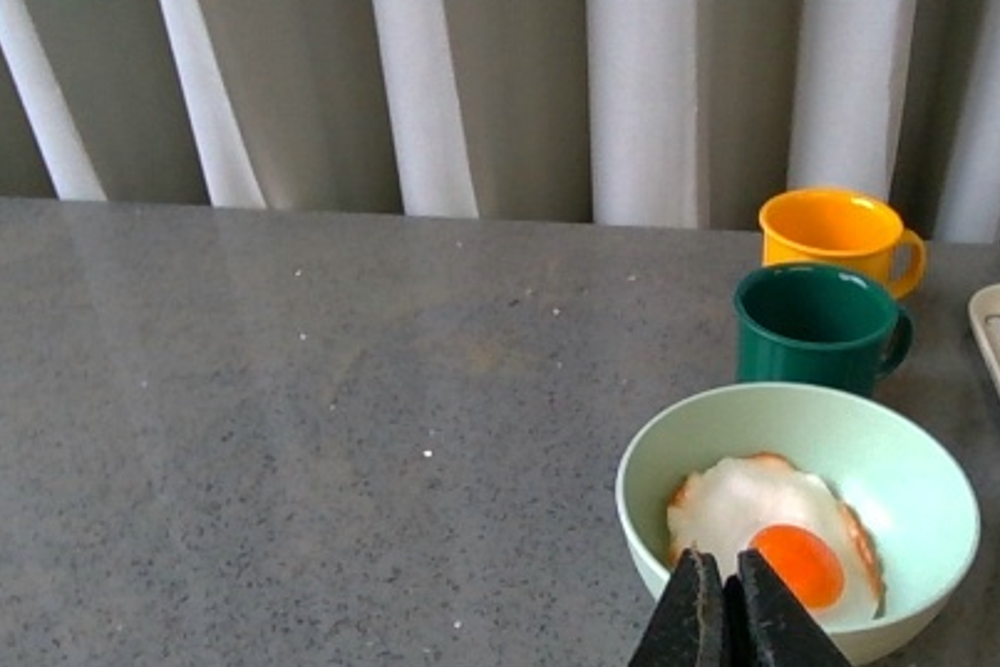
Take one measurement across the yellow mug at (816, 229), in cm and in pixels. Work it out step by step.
Physical size ≈ 9.6 cm
Edge pixels: (759, 215), (923, 255)
Apparent size = sqrt((923 - 759)^2 + (255 - 215)^2) = 169 px
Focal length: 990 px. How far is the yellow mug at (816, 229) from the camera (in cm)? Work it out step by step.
Distance from the camera = focal length * physical size / apparent size = 990 * 9.6 / 169 = 56.2 cm
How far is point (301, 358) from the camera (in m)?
0.536
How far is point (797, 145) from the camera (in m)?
0.641
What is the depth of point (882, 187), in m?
0.624
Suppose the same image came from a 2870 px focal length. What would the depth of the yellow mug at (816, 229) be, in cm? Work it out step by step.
Distance from the camera = focal length * physical size / apparent size = 2870 * 9.6 / 169 = 163.0 cm
